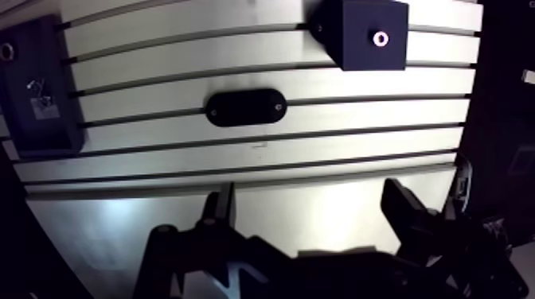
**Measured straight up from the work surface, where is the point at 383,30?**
Relative to the work surface, the height of the point at 383,30 is 7.4 centimetres.

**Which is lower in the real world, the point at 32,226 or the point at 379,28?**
The one that's lower is the point at 32,226.

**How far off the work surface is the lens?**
The lens's height over the work surface is 37.0 centimetres.

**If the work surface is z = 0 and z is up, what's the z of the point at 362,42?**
The point at 362,42 is 7.4 centimetres above the work surface.

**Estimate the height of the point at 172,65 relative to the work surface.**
Measured up from the work surface, the point at 172,65 is at 0.0 centimetres.

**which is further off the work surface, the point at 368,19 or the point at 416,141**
The one that's higher is the point at 368,19.

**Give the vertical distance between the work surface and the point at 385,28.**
The point at 385,28 is 7.5 centimetres above the work surface.

